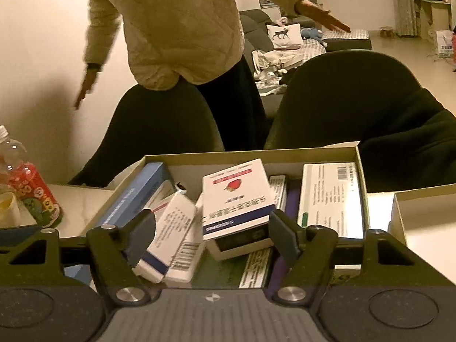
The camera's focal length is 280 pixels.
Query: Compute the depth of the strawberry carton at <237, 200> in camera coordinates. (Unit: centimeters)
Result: Looks like 22.3 cm.
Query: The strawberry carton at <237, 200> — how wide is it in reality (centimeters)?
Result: That'd be about 6.0 cm.
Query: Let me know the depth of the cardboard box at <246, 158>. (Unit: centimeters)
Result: Maybe 28.4 cm.
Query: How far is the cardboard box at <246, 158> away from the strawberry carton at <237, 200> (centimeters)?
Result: approx 7.0 cm
